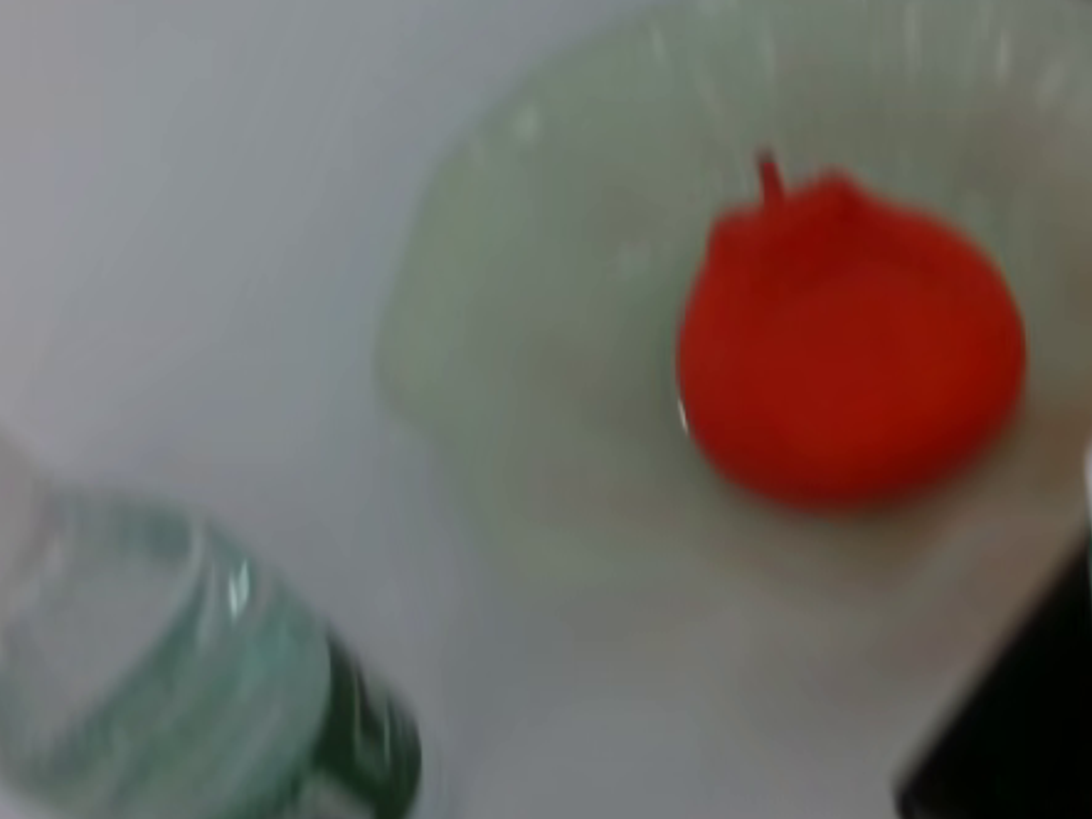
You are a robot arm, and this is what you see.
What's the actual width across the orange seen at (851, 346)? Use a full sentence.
For the orange seen at (851, 346), the width is 7.9 cm.
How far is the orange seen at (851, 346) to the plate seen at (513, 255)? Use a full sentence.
The plate seen at (513, 255) lies at a distance from the orange seen at (851, 346) of about 11.8 cm.
